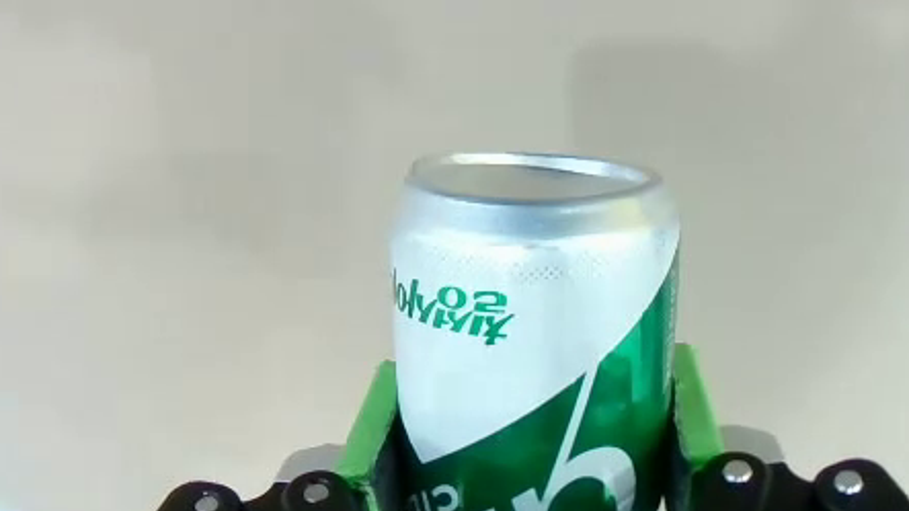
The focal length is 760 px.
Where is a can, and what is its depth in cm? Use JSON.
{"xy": [536, 261], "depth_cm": 10.8}
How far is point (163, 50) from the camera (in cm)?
24.4
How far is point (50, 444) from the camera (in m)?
0.33
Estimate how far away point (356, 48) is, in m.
0.24
